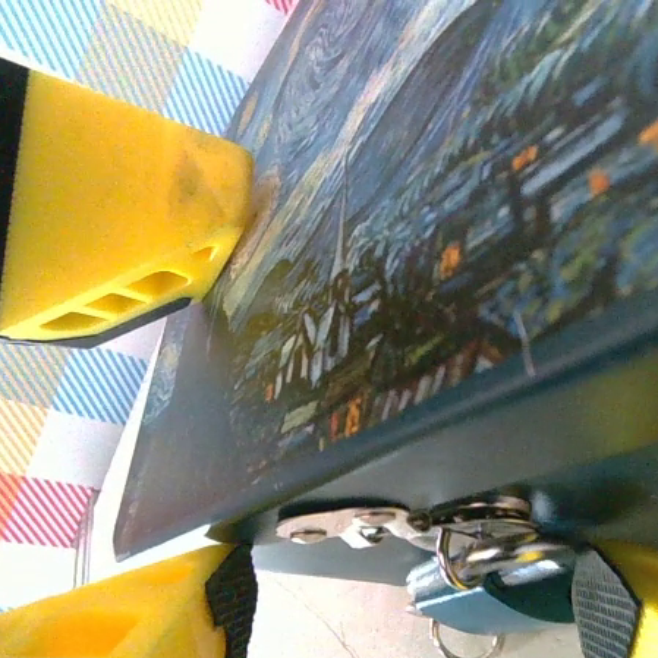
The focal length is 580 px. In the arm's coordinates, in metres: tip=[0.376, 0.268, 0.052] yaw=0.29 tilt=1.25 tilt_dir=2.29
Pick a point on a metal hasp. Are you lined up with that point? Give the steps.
Metal hasp: pixel (340, 523)
Where the gripper would land, going straight down: (412, 570)
Offset right in the picture: about 0.010 m (measured parallel to the ground, though from here the point appears left of the landing spot)
Offset up in the picture: about 0.001 m
Picture right, in the arm's axes = (cos(yaw), sin(yaw)) = (cos(0.29), sin(0.29)) = (0.958, 0.286)
Picture up, in the arm's axes = (-sin(yaw), cos(yaw)) = (-0.286, 0.958)
Move = offset right * picture right + offset up * picture up = 0.010 * (0.958, 0.286) + 0.001 * (-0.286, 0.958) = (0.009, 0.004) m
New position = tip + move = (0.376, 0.268) + (0.009, 0.004) = (0.385, 0.272) m
Distance to move = sqrt(0.009^2 + 0.004^2) = 0.010 m
Lined up (within 0.02 m)? 0.010 < 0.02, so yes
